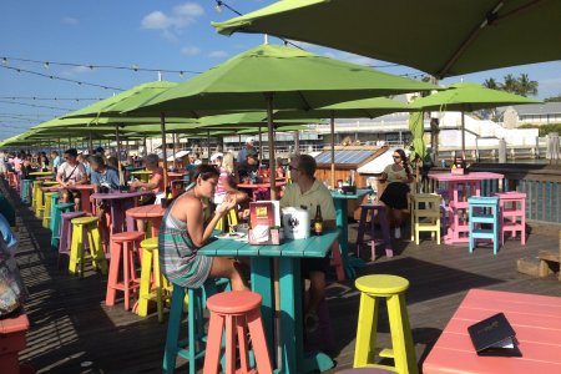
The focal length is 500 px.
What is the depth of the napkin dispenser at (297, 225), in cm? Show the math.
Edge pixels: (295, 207), (295, 239)
Physical size ≈ 21.9 cm
Size in the image = 239 − 207 = 32 px
Depth = focal length × physical size / size in the image = 500 × 21.9 / 32 = 342.2 cm
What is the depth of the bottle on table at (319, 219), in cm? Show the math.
Edge pixels: (318, 204), (318, 234)
Physical size ≈ 21.0 cm
Size in the image = 234 − 204 = 30 px
Depth = focal length × physical size / size in the image = 500 × 21.0 / 30 = 350.0 cm
